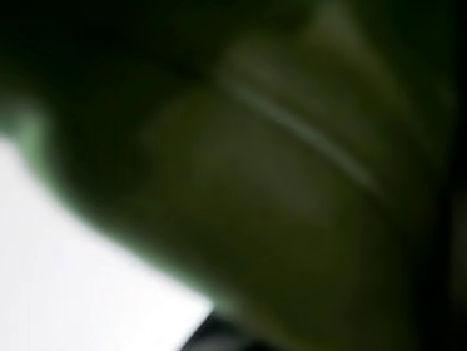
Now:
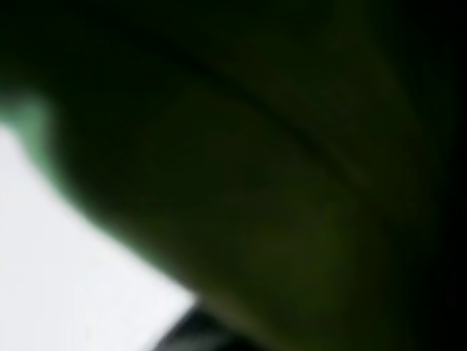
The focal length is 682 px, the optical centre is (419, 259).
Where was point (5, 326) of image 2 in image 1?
out of view
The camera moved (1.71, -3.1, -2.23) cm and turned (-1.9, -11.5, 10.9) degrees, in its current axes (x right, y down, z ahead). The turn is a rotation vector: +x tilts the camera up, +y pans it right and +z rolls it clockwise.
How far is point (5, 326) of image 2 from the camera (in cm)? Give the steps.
Match in image 1: out of view, so can't triangulate
Depth by eye ≈ 20.0 cm
